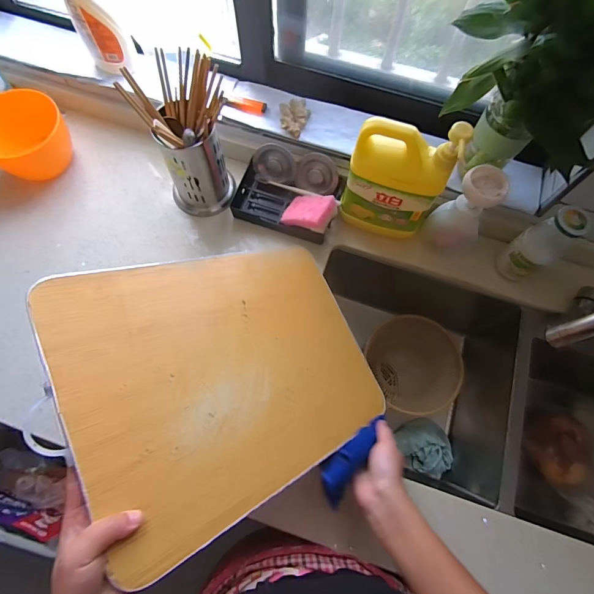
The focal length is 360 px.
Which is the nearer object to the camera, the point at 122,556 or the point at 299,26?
the point at 122,556

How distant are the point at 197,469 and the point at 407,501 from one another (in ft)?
0.78

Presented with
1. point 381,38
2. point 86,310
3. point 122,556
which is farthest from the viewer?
point 381,38

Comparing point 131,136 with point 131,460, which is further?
point 131,136

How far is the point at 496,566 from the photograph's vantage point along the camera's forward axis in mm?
513

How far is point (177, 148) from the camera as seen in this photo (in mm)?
543

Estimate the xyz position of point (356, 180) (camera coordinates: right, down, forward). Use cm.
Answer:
(9.5, -18.6, 57.6)

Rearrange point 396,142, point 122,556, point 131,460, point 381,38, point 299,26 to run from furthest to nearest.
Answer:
point 381,38 > point 299,26 > point 396,142 > point 131,460 > point 122,556

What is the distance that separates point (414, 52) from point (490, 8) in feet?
0.94

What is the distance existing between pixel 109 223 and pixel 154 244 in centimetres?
10.2

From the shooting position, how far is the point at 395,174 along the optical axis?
0.54m

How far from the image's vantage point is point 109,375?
359mm

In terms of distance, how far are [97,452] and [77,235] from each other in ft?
1.63

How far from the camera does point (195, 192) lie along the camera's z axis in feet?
2.12

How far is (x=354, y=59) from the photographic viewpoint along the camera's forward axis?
764mm

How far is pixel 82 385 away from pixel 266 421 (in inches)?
7.87

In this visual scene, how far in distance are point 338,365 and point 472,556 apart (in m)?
0.33

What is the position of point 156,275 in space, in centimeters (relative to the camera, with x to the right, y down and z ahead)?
(-17.1, -2.6, 43.8)

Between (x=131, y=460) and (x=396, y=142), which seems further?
(x=396, y=142)

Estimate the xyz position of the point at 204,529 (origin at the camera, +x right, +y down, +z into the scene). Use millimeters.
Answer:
(-89, 225, 350)

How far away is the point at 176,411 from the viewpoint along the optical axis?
1.243ft

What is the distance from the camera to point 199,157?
594mm

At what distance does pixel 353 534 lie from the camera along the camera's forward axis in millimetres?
529
